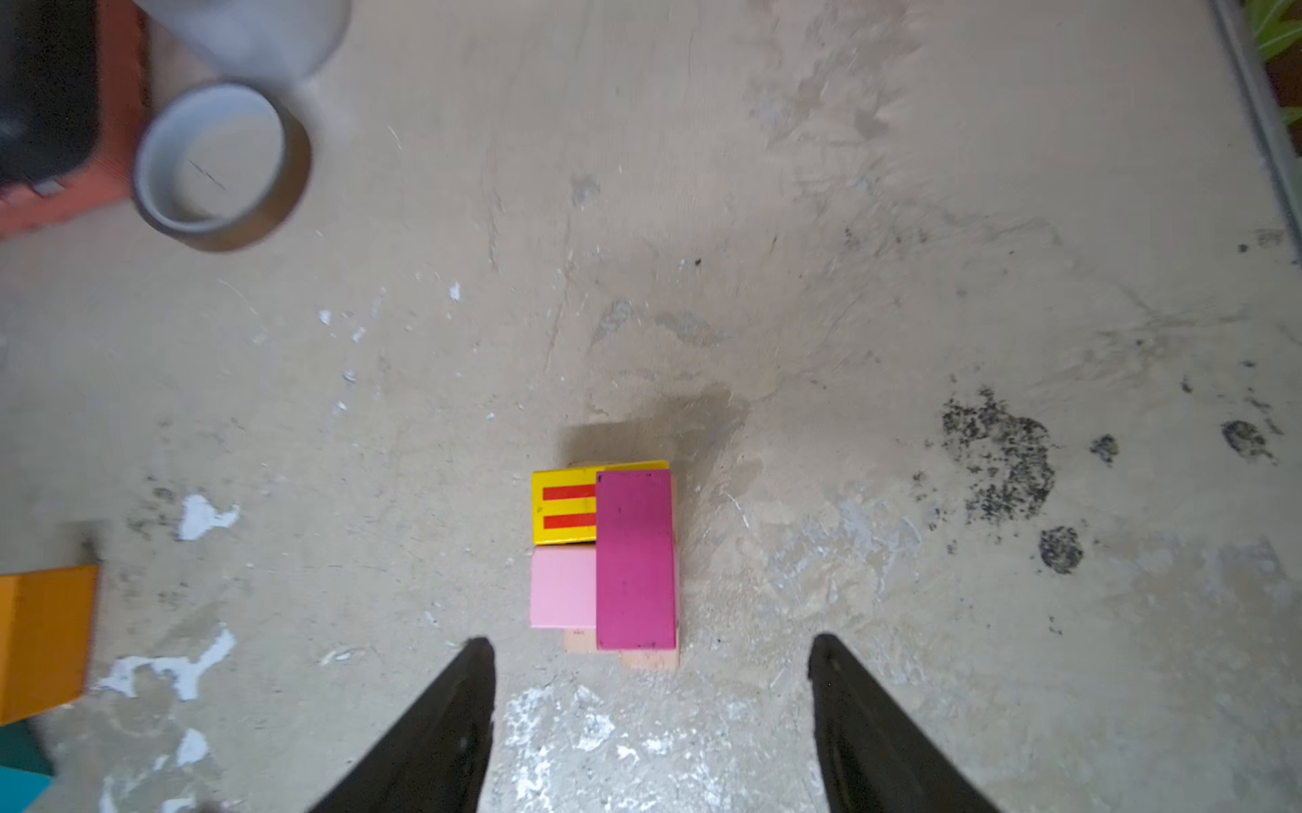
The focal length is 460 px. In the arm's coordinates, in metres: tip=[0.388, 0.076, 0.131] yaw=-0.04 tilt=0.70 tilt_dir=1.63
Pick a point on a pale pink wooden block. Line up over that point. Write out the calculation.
Pale pink wooden block: at (563, 582)
Where the gripper would land: (662, 602)
Gap right in the image ≈ -0.040 m
Gap up in the image ≈ 0.004 m
Image right, in the arm's axes = (cos(yaw), sin(yaw)) = (cos(-0.04), sin(-0.04)) = (0.999, -0.040)
Image up, in the arm's axes = (-sin(yaw), cos(yaw)) = (0.040, 0.999)
Move = gap right × image right + gap up × image up = -0.040 × (0.999, -0.040) + 0.004 × (0.040, 0.999) = (-0.040, 0.006) m
Goal = tip + move = (0.388, 0.076) + (-0.040, 0.006) = (0.348, 0.082) m
Length of the move = √((-0.040)² + 0.006²) = 0.040 m
Lined up to begin with (within 0.02 m)? 0.040 ≥ 0.02, so no
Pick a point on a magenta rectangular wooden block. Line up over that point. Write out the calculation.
Magenta rectangular wooden block: at (635, 495)
Where the gripper would land: (662, 602)
Gap right in the image ≈ -0.009 m
Gap up in the image ≈ 0.036 m
Image right, in the arm's axes = (cos(yaw), sin(yaw)) = (cos(-0.04), sin(-0.04)) = (0.999, -0.040)
Image up, in the arm's axes = (-sin(yaw), cos(yaw)) = (0.040, 0.999)
Move = gap right × image right + gap up × image up = -0.009 × (0.999, -0.040) + 0.036 × (0.040, 0.999) = (-0.008, 0.036) m
Goal = tip + move = (0.388, 0.076) + (-0.008, 0.036) = (0.380, 0.112) m
Length of the move = √((-0.008)² + 0.036²) = 0.037 m
Lined up to begin with (within 0.02 m)? 0.037 ≥ 0.02, so no
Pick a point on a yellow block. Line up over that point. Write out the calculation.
Yellow block: at (563, 478)
Where the gripper would land: (662, 602)
Gap right in the image ≈ -0.042 m
Gap up in the image ≈ 0.042 m
Image right, in the arm's axes = (cos(yaw), sin(yaw)) = (cos(-0.04), sin(-0.04)) = (0.999, -0.040)
Image up, in the arm's axes = (-sin(yaw), cos(yaw)) = (0.040, 0.999)
Move = gap right × image right + gap up × image up = -0.042 × (0.999, -0.040) + 0.042 × (0.040, 0.999) = (-0.040, 0.044) m
Goal = tip + move = (0.388, 0.076) + (-0.040, 0.044) = (0.348, 0.120) m
Length of the move = √((-0.040)² + 0.044²) = 0.059 m
Lined up to begin with (within 0.02 m)? 0.059 ≥ 0.02, so no
